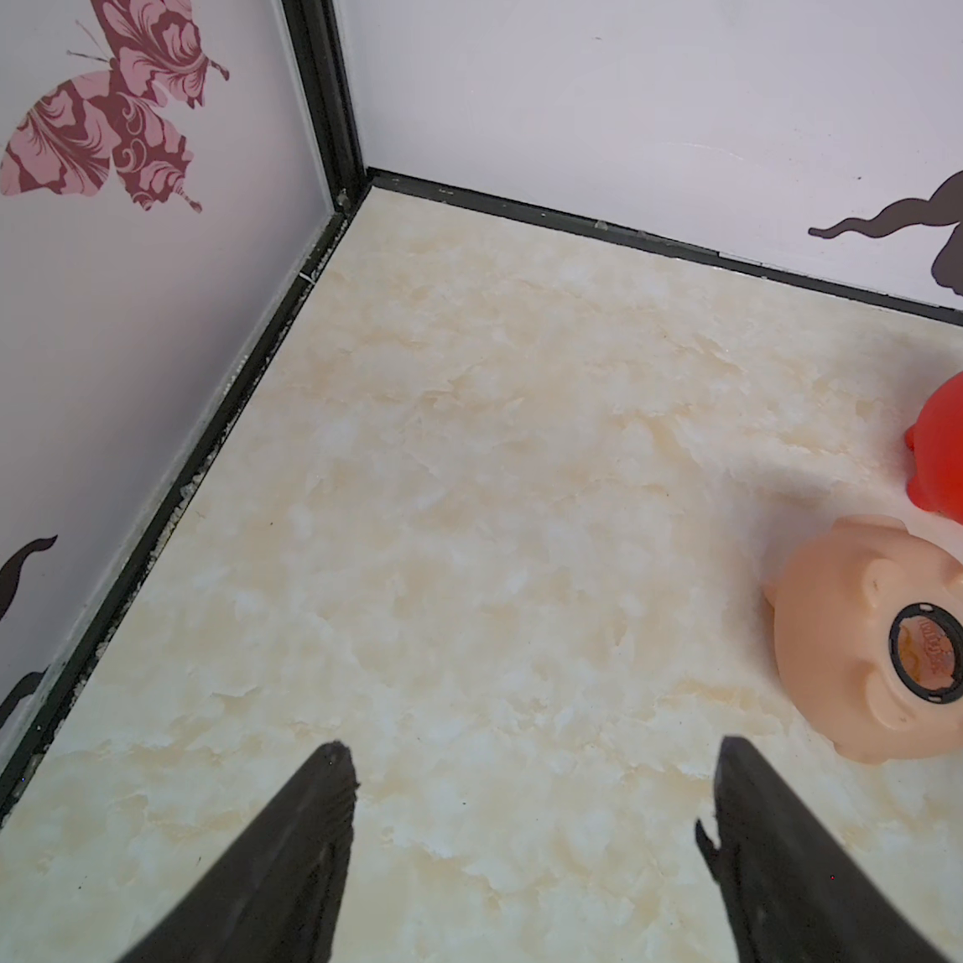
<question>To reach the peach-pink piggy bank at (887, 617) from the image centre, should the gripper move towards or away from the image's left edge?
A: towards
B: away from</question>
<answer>B</answer>
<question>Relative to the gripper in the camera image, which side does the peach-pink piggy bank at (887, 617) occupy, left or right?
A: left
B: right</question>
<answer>B</answer>
